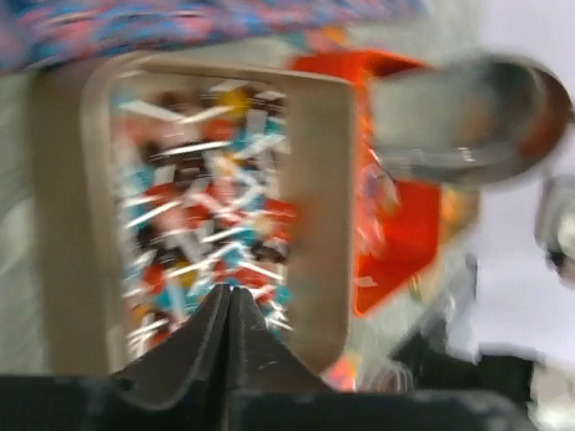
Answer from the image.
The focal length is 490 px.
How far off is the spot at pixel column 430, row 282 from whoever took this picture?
Roughly 25.8 in.

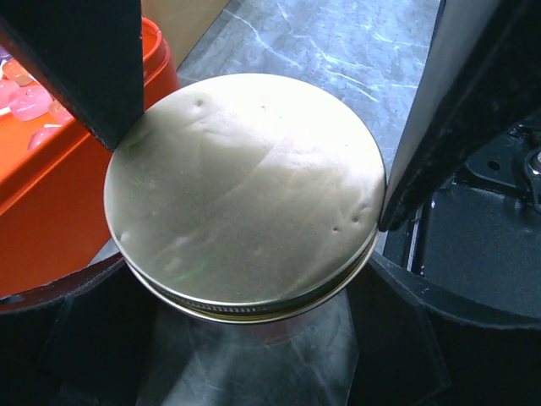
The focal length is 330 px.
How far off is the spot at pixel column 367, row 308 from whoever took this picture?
Roughly 4.4 in.

